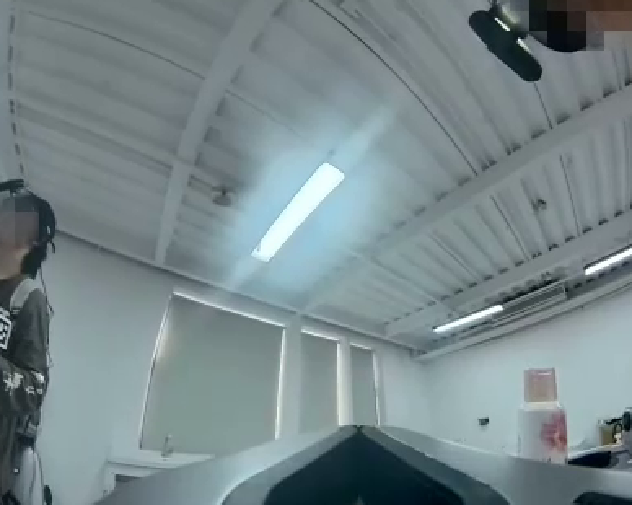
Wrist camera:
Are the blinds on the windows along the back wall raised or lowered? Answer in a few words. Lowered
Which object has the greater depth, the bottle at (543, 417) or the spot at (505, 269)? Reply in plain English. Of the bottle at (543, 417) and the spot at (505, 269), the more distant from the viewpoint is the spot at (505, 269).
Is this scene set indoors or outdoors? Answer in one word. Indoors
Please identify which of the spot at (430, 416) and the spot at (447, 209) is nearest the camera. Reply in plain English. Out of the spot at (430, 416) and the spot at (447, 209), closest to the camera is the spot at (447, 209).
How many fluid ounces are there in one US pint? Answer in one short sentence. One US pint contains 16 US fluid ounces.
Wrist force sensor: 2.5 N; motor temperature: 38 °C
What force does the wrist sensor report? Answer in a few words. 2.5 N
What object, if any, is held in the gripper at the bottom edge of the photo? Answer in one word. Nothing
